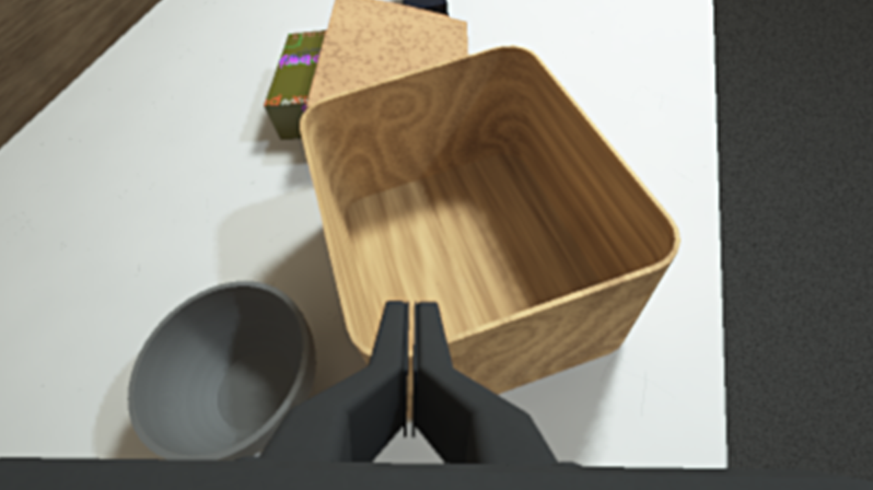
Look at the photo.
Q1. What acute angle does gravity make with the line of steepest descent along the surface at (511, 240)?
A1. 90 deg

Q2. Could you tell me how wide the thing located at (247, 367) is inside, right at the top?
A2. 9 cm

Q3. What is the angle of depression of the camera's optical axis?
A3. 56 deg

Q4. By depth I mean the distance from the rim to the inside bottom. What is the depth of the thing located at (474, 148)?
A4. 9 cm

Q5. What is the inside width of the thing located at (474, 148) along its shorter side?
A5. 14 cm

